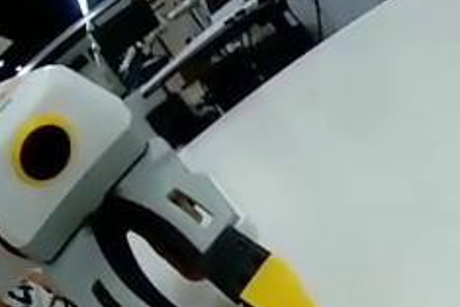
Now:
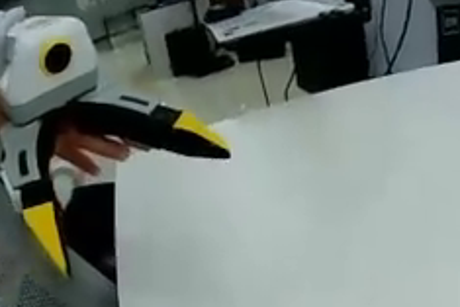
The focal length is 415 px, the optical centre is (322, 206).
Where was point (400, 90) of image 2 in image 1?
[330, 54]
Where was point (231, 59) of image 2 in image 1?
[215, 111]
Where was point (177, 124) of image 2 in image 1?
moved
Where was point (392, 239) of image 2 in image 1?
[324, 202]
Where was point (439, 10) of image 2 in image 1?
out of view
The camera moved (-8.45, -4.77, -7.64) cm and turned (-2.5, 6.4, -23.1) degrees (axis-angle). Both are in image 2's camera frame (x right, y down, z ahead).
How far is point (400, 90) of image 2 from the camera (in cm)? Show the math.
Same point in image 1: (330, 54)
Lens distortion: too large to triangulate
Depth by eye ≈ 63.4 cm
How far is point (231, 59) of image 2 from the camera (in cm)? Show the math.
Same point in image 1: (215, 111)
Lens distortion: too large to triangulate
Depth by eye ≈ 374.9 cm
